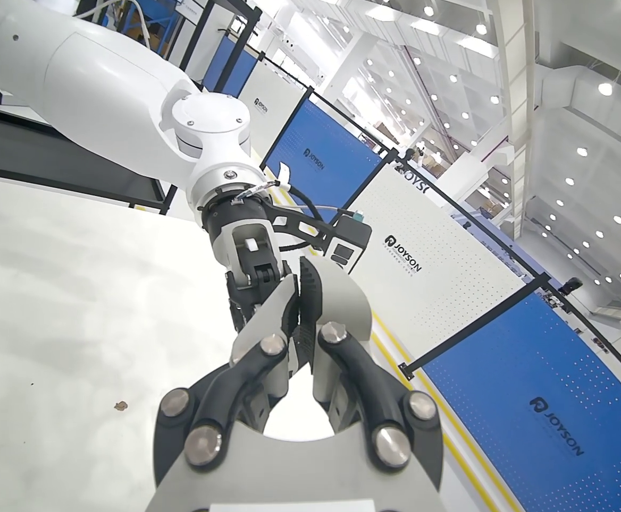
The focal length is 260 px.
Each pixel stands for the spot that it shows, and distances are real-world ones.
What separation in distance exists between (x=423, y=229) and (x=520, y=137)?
9.400 feet

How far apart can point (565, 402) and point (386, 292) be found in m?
0.949

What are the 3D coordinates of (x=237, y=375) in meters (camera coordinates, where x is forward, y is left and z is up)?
(0.076, 0.022, -0.035)

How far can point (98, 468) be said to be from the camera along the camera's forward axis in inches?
9.98

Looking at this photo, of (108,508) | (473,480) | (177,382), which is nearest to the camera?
(108,508)

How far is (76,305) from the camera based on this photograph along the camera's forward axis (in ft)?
1.128

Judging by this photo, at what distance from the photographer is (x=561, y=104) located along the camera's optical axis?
8.033 feet

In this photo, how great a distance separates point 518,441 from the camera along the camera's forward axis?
48.17 inches

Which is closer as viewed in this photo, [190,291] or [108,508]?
[108,508]

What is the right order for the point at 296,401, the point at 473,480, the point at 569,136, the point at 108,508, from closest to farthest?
the point at 108,508 < the point at 296,401 < the point at 473,480 < the point at 569,136

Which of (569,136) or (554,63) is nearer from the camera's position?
(554,63)

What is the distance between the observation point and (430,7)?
8.020ft

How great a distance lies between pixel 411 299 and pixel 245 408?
146.0 cm

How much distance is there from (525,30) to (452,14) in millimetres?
749

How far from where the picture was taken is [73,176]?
702 millimetres

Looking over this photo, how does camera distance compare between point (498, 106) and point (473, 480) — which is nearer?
point (473, 480)

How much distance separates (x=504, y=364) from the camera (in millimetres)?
1226

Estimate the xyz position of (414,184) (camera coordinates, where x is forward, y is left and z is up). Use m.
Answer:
(1.369, -0.561, 0.392)

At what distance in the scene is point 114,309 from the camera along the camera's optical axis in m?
0.379

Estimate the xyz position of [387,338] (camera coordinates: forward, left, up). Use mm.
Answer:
(1525, -451, -476)

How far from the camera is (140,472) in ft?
0.904

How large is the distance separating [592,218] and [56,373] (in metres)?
5.399

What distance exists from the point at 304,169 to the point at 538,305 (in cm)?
142.5
